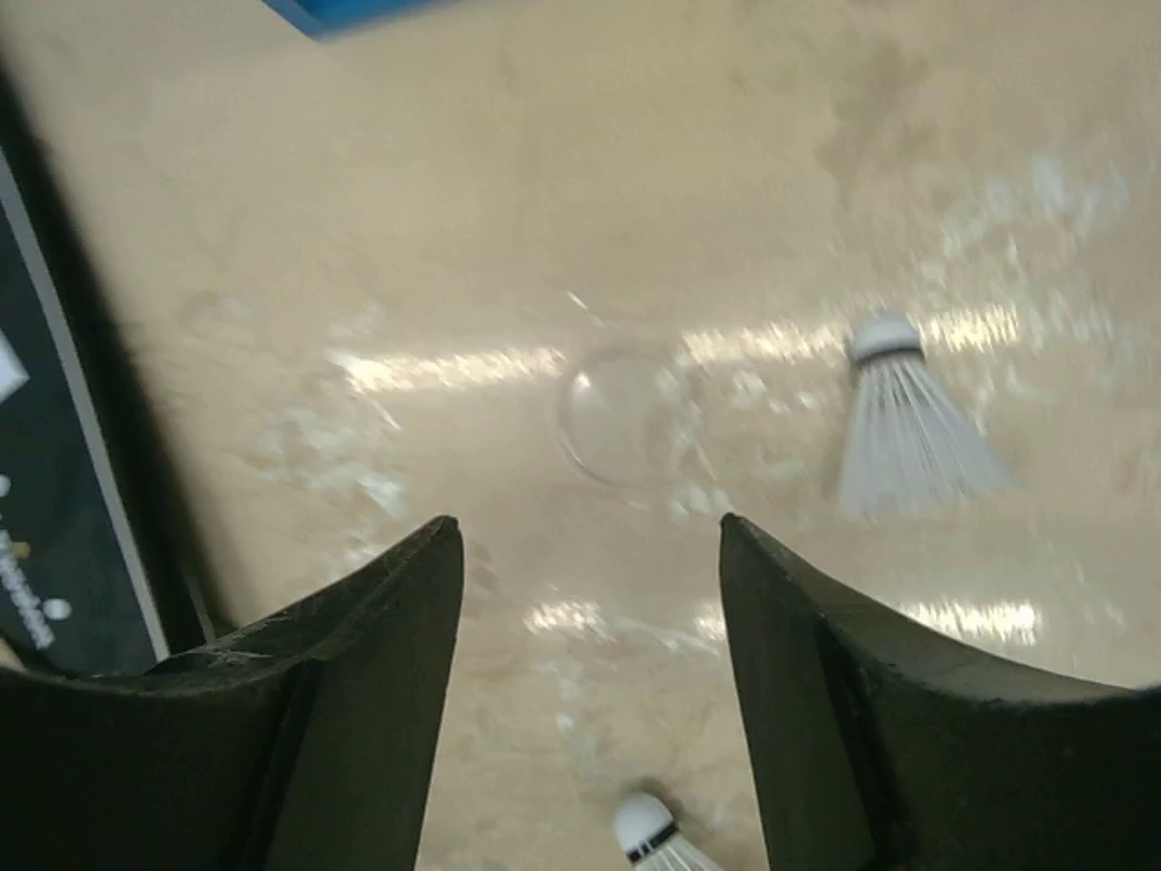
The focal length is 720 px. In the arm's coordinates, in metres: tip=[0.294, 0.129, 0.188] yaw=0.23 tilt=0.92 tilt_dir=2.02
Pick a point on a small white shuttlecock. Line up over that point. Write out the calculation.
Small white shuttlecock: at (902, 427)
Spot straight below the gripper: (706, 491)
Error right in the image ≈ 0.079 m
Error up in the image ≈ 0.026 m
Image right, in the arm's axes = (cos(yaw), sin(yaw)) = (cos(0.23), sin(0.23)) = (0.974, 0.228)
Image up, in the arm's axes = (-sin(yaw), cos(yaw)) = (-0.228, 0.974)
Move = error right × image right + error up × image up = 0.079 × (0.974, 0.228) + 0.026 × (-0.228, 0.974) = (0.071, 0.043) m
Target = tip + move = (0.294, 0.129) + (0.071, 0.043) = (0.365, 0.172) m
Length of the move = √(0.071² + 0.043²) = 0.083 m
Already lined up (within 0.02 m)? 0.083 ≥ 0.02, so no
